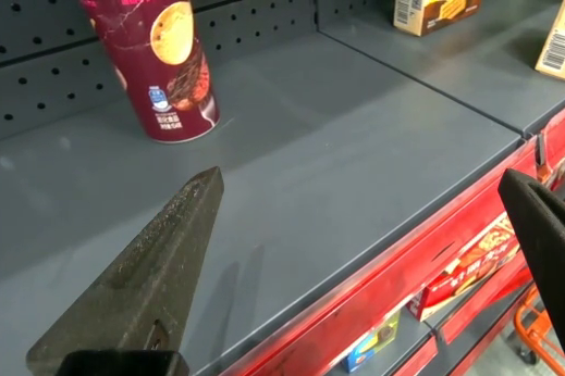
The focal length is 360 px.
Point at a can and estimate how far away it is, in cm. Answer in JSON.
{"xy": [145, 27], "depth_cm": 24.3}
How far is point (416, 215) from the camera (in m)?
0.261
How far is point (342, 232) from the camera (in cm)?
25.3
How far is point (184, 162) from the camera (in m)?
0.300
